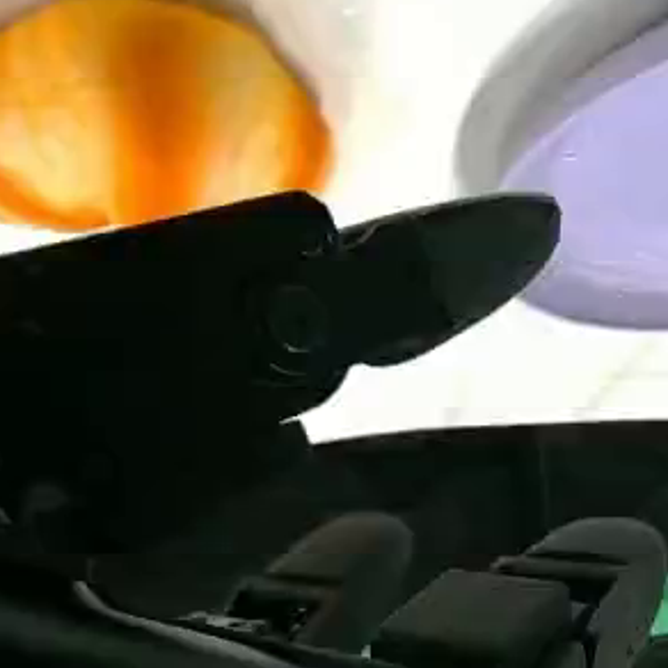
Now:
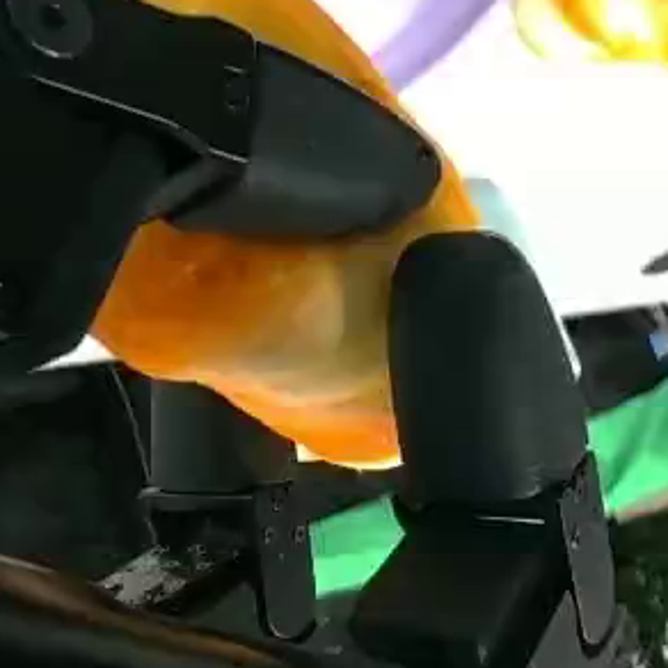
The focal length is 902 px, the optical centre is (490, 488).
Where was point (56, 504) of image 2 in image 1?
[473, 520]
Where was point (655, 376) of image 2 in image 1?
out of view
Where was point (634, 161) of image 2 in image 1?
out of view
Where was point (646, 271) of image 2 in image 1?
out of view
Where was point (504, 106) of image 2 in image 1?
out of view
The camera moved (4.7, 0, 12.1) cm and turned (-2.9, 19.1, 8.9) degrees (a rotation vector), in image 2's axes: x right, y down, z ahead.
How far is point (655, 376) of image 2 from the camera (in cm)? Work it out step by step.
Match in image 1: out of view, so can't triangulate
Estimated depth ≈ 111.3 cm
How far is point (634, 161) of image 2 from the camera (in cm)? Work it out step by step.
Match in image 1: out of view, so can't triangulate
Estimated depth ≈ 43.7 cm
